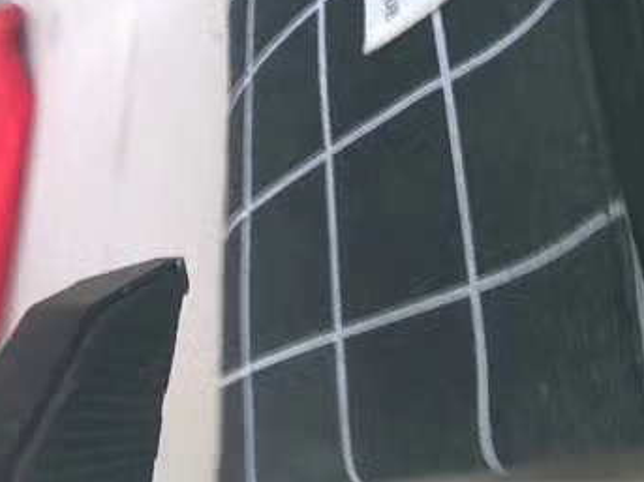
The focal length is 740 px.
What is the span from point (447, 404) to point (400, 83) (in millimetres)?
60

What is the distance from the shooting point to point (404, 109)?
0.445ft

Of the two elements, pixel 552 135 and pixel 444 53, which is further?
pixel 444 53

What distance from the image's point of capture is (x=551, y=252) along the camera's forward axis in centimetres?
10.0

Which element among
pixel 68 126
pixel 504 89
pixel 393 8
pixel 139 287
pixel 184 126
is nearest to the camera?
pixel 139 287

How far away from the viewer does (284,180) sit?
0.547 feet

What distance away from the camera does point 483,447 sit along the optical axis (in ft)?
0.346

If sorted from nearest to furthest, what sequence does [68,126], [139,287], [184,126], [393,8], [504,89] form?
[139,287] → [504,89] → [393,8] → [184,126] → [68,126]

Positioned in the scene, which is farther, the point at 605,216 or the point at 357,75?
the point at 357,75

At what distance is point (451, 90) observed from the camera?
12.5 cm

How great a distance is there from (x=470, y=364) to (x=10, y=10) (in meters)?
0.539

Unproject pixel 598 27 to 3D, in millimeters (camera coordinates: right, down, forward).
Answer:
(39, -30, 102)

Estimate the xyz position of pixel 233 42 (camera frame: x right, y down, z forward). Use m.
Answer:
(-0.024, -0.055, 0.205)

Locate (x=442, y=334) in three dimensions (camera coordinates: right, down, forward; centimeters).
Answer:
(1.9, 1.5, 11.6)

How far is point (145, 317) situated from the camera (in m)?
0.086

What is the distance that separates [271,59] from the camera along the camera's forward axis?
0.184 metres

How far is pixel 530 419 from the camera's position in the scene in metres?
0.099

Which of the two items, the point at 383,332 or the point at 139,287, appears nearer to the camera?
the point at 139,287

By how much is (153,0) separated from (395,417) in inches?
9.71

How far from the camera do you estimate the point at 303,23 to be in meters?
0.174

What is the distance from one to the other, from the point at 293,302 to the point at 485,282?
53mm

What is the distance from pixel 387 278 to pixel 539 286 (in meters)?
0.034
